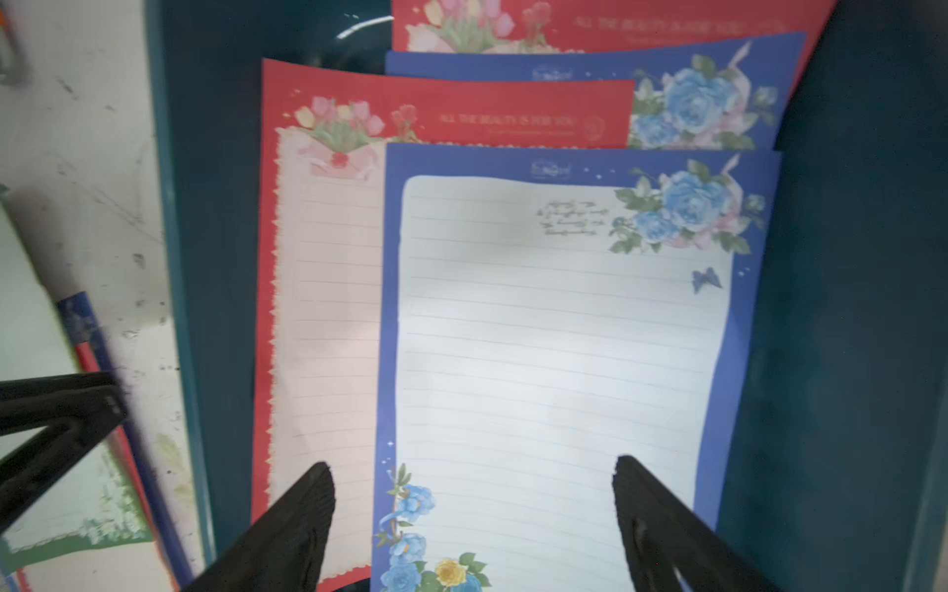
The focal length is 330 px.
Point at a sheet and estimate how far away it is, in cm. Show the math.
Position in the image: (571, 270)
Endpoints: (380, 363), (742, 378)
Apparent span = √((742 − 380)² + (378 − 363)²) = 362 px
Actual span ≈ 16.9 cm
Depth = focal length × actual span ÷ apparent span = 330 × 16.9 ÷ 362 = 15.4 cm
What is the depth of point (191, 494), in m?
0.23
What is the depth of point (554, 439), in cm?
16.7
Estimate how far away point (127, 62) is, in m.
0.20
